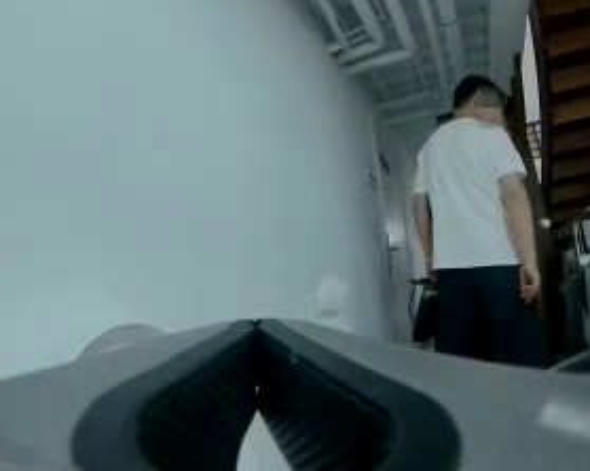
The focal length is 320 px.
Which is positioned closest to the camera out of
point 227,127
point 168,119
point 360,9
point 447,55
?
point 168,119

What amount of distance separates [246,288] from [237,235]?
0.146 metres

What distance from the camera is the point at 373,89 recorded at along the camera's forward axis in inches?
105.17

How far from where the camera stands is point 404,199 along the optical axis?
3.322 meters

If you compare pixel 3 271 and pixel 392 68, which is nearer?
pixel 3 271

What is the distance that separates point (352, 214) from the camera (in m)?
1.789

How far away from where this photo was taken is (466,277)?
138.0 cm

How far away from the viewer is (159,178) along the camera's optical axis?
0.631 metres

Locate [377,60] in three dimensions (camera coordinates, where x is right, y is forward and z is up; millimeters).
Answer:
(608, 1974, 1179)

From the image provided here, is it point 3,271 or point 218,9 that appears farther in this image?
point 218,9

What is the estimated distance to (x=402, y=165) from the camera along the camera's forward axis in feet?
11.704

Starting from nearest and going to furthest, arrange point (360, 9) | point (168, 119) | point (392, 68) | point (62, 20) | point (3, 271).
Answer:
point (3, 271) < point (62, 20) < point (168, 119) < point (360, 9) < point (392, 68)

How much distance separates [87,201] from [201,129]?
37.6cm

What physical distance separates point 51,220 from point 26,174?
3.36 inches

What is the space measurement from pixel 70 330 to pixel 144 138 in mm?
399

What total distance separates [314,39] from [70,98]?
160.6 centimetres

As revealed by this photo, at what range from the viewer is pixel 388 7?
153.2cm

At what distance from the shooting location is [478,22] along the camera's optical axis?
1947 millimetres

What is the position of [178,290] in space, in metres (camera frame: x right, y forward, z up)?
(-0.243, 0.663, -0.124)

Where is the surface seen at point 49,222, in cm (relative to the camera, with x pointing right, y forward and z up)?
(-38.5, 42.1, 0.2)

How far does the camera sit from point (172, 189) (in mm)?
663

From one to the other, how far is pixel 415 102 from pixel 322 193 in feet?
6.561

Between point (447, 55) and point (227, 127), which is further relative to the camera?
point (447, 55)
